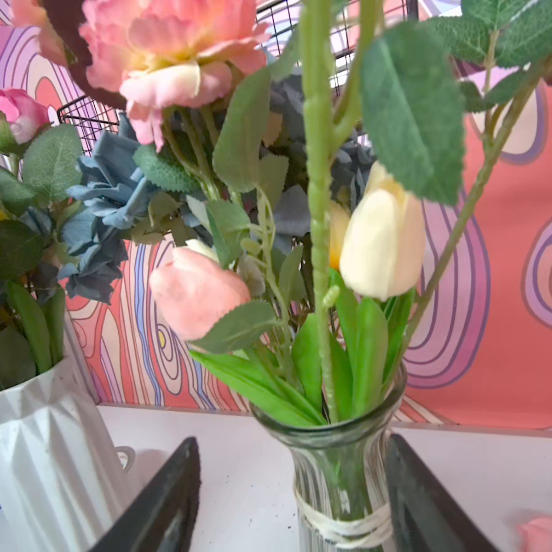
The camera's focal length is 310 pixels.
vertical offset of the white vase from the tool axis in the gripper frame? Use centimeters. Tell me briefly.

Looks like 14.5 centimeters down.

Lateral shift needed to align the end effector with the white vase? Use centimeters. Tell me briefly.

Roughly 18.8 centimeters left.

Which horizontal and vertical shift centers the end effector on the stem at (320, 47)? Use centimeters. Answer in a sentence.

Move 0.5 centimeters right and 9.9 centimeters up to align with the stem at (320, 47).

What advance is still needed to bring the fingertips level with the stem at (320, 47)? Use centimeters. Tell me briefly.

Close to 1.9 centimeters.

